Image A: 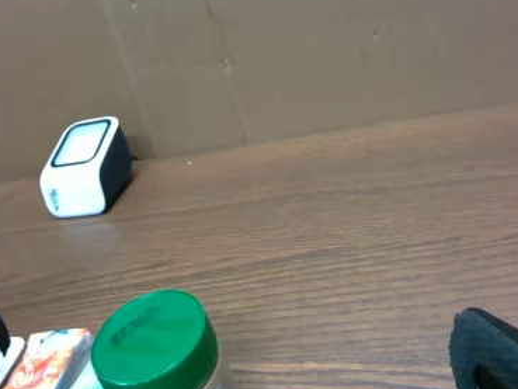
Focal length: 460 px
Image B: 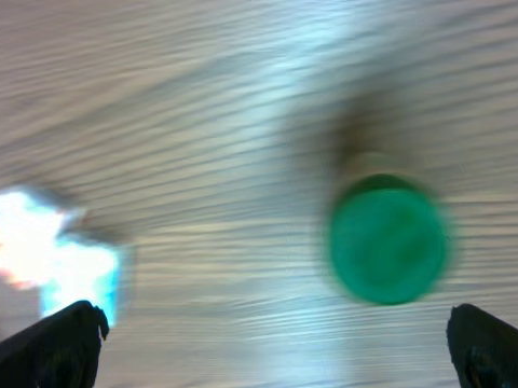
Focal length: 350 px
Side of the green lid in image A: left.
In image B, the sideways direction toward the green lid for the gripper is right.
